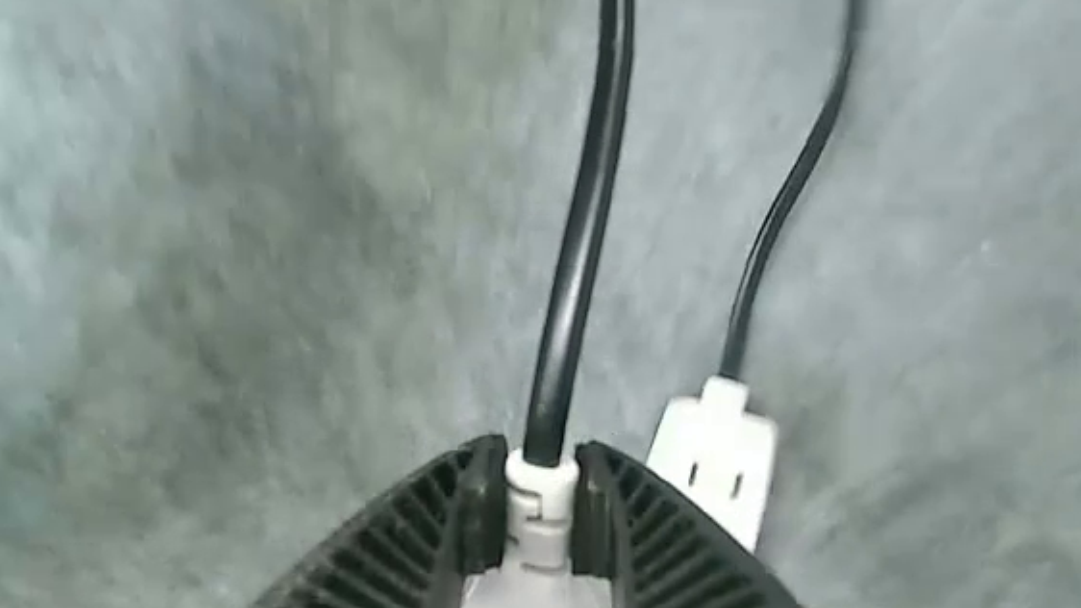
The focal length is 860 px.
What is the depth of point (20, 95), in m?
0.229
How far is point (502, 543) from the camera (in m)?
0.119
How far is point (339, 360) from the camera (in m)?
0.235
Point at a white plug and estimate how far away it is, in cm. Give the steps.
Position in the image: (710, 451)
Endpoints: (669, 403), (768, 486)
Span in the image = sqrt((768 - 669)^2 + (486 - 403)^2) = 129 px
Actual span ≈ 3.4 cm
Distance from the camera = focal length * actual span / span in the image = 860 * 3.4 / 129 = 22.7 cm
